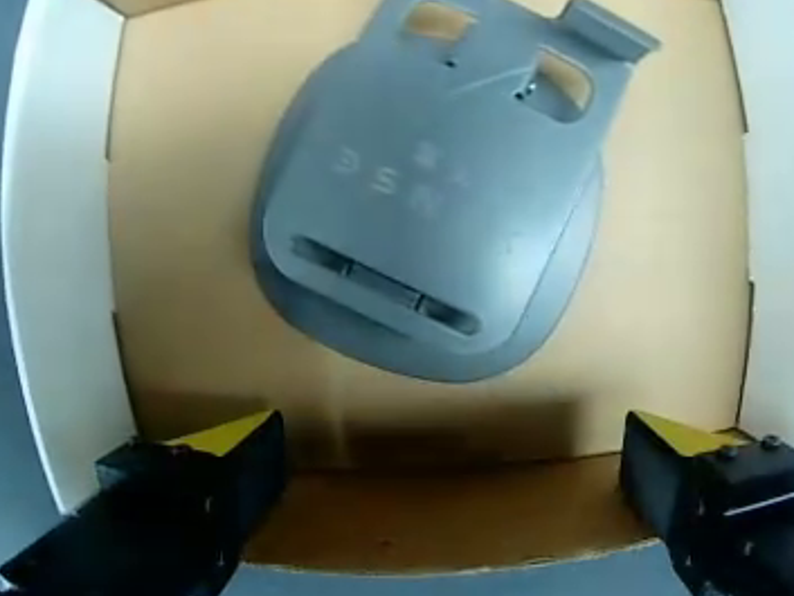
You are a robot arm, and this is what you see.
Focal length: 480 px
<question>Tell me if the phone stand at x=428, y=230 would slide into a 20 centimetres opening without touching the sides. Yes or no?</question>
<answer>yes</answer>
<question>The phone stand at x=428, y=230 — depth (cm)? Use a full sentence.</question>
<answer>Looking through the camera, the phone stand at x=428, y=230 is about 9.8 centimetres away.</answer>
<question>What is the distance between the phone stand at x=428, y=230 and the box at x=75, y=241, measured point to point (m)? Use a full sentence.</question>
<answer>The straight-line distance between the phone stand at x=428, y=230 and the box at x=75, y=241 is 0.096 metres.</answer>
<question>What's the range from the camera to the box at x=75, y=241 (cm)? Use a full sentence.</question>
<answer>The box at x=75, y=241 lies at roughly 9.7 centimetres from the camera.</answer>
